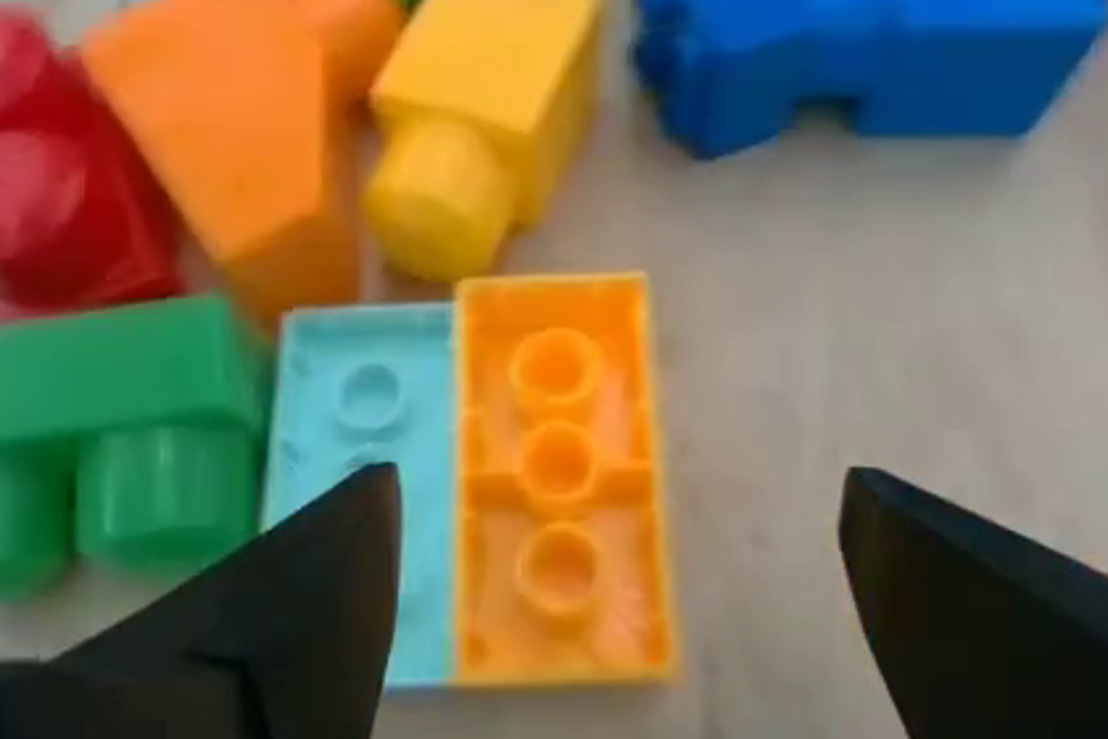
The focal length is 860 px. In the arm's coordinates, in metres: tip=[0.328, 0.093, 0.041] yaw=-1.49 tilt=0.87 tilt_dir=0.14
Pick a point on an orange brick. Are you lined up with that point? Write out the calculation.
Orange brick: at (557, 471)
Where the gripper would land if lowered straight down: (632, 549)
Offset right in the picture: about -0.011 m
Offset up in the picture: about 0.013 m
Picture right, in the arm's axes = (cos(yaw), sin(yaw)) = (cos(-1.49), sin(-1.49)) = (0.081, -0.997)
Picture up, in the arm's axes = (-sin(yaw), cos(yaw)) = (0.997, 0.081)
Move = offset right * picture right + offset up * picture up = -0.011 * (0.081, -0.997) + 0.013 * (0.997, 0.081) = (0.012, 0.012) m
Goal = tip + move = (0.328, 0.093) + (0.012, 0.012) = (0.340, 0.105) m
Distance to move = sqrt(0.012^2 + 0.012^2) = 0.017 m
Lined up (within 0.02 m)? 0.017 < 0.02, so yes
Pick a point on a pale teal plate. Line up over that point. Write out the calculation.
Pale teal plate: at (368, 397)
Where the gripper would land if lowered straight down: (632, 549)
Offset right in the picture: about -0.044 m
Offset up in the picture: about 0.029 m
Picture right, in the arm's axes = (cos(yaw), sin(yaw)) = (cos(-1.49), sin(-1.49)) = (0.081, -0.997)
Picture up, in the arm's axes = (-sin(yaw), cos(yaw)) = (0.997, 0.081)
Move = offset right * picture right + offset up * picture up = -0.044 * (0.081, -0.997) + 0.029 * (0.997, 0.081) = (0.025, 0.046) m
Goal = tip + move = (0.328, 0.093) + (0.025, 0.046) = (0.353, 0.139) m
Distance to move = sqrt(0.025^2 + 0.046^2) = 0.052 m
Lined up to begin with (within 0.02 m)? 0.052 >= 0.02, so no
